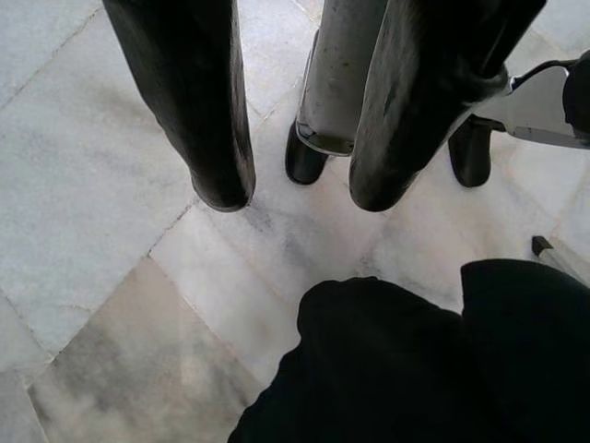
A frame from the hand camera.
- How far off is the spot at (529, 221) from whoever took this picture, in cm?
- 67.0 cm.
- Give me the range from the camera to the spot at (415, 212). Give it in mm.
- 647 mm.
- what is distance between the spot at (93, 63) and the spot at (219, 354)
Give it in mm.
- 521 mm.
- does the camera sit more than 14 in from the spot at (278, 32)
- Yes.
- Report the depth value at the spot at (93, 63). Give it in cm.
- 58.5 cm.
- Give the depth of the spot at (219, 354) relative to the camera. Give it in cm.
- 62.4 cm.
